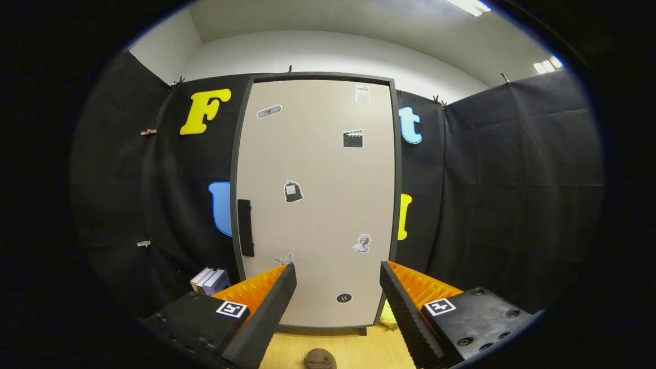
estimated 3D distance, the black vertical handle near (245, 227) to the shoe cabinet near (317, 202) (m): 0.169
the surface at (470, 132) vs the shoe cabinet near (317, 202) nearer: shoe cabinet near (317, 202)
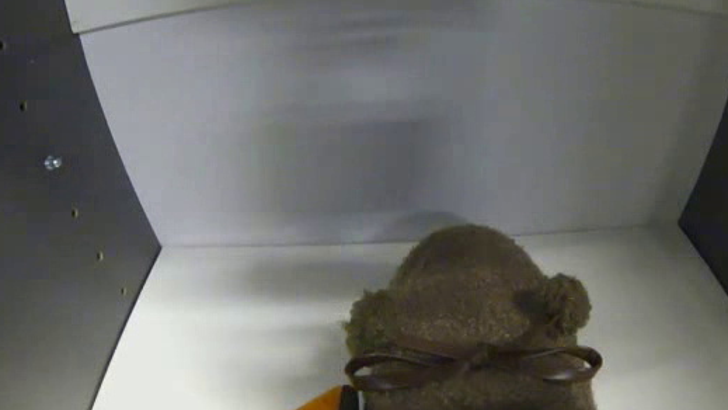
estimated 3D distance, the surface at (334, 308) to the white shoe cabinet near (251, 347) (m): 0.046
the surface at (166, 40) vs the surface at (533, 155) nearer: surface at (166, 40)
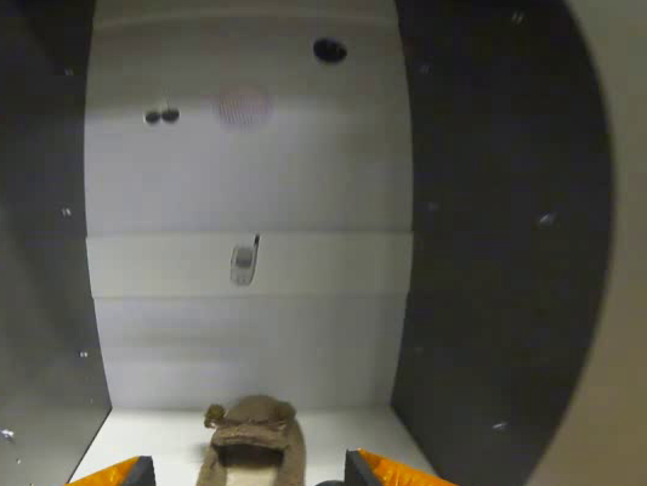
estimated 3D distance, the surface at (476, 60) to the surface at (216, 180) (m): 0.268
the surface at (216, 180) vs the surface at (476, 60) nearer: surface at (476, 60)
